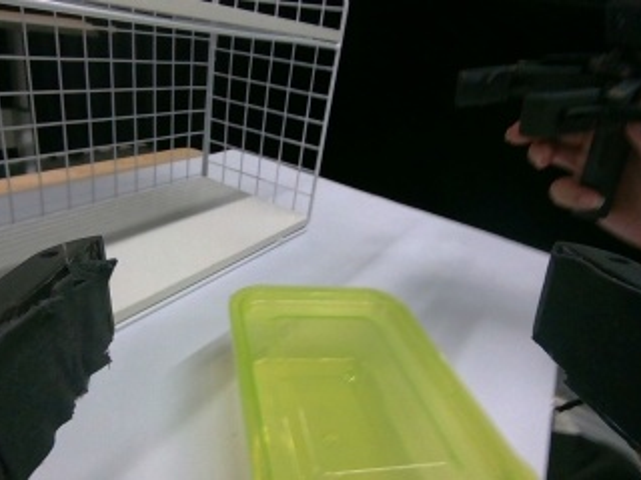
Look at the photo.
Operator: What distance separates the spot at (225,339) from the camera?
Robot: approx. 29.3 cm
Operator: What distance separates the spot at (523,423) from the camera?
Robot: approx. 28.5 cm
Operator: What distance separates the container at (339,391) from the camera?
Robot: approx. 26.9 cm
Operator: What distance separates the spot at (71,107) from the camera?
Robot: approx. 51.0 cm
